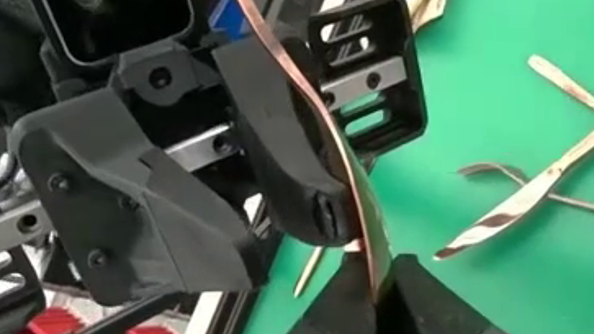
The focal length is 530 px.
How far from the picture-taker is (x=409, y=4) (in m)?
0.563

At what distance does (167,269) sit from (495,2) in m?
0.451

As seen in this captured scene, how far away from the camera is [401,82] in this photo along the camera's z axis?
0.202m

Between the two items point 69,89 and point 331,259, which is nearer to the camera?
point 69,89

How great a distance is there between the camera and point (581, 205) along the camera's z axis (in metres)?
0.336

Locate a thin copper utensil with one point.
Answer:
[315, 97]

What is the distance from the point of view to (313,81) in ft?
0.561

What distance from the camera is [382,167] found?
55.3 cm

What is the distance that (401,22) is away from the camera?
7.60 inches

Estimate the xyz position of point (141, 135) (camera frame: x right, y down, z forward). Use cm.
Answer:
(-4.1, -0.8, 14.3)

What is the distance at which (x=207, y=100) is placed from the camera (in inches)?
6.87

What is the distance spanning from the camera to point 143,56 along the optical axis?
16.5 cm

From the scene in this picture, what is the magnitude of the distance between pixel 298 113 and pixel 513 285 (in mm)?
282

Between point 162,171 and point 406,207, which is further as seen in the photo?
point 406,207

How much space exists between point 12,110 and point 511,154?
34.0cm

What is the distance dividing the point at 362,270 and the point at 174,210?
0.046 m

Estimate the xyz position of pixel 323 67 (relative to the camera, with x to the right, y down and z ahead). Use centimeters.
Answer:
(1.0, -3.6, 19.4)

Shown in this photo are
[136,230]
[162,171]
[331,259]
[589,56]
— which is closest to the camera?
[162,171]
